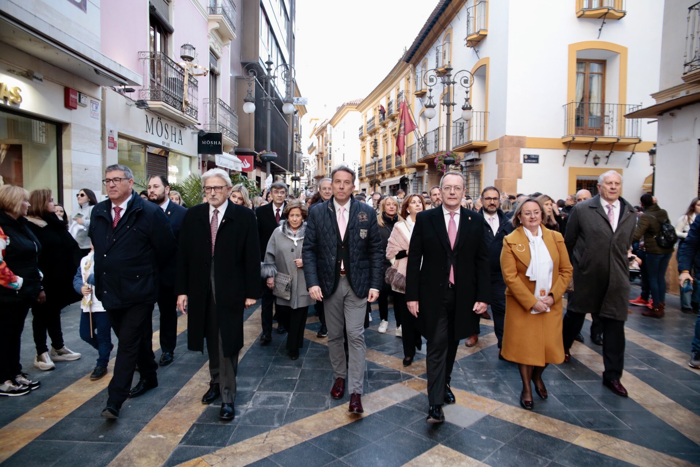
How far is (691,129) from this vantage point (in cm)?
889

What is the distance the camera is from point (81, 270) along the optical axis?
4.37 m

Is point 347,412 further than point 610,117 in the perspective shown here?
No

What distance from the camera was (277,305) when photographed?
5715 mm

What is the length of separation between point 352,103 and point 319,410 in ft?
192

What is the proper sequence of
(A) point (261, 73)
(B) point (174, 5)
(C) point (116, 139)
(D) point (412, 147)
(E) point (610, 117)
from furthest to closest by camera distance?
(D) point (412, 147)
(A) point (261, 73)
(E) point (610, 117)
(B) point (174, 5)
(C) point (116, 139)

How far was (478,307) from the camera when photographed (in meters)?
3.66

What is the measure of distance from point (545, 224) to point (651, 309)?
3.64 metres

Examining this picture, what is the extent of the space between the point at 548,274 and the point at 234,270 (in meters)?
2.70

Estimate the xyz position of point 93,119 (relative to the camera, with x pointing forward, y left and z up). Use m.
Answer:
(9.30, 5.33, 2.37)

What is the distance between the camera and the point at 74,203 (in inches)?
345

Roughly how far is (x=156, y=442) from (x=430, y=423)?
209 centimetres

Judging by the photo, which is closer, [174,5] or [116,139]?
[116,139]

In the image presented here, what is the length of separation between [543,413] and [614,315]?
1.25m

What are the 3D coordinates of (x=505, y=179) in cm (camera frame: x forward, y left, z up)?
(1595, -554, 192)

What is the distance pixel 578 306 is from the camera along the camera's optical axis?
455cm

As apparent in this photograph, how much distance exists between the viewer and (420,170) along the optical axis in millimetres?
29141

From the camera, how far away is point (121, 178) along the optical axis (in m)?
3.75

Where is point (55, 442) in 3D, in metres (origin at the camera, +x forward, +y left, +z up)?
(3.24, 2.14, -1.51)

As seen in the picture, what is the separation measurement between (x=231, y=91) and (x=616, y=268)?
68.4 feet

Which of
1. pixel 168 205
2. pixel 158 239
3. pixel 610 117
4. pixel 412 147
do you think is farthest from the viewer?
pixel 412 147

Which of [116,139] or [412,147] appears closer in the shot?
[116,139]

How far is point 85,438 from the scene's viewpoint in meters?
3.30
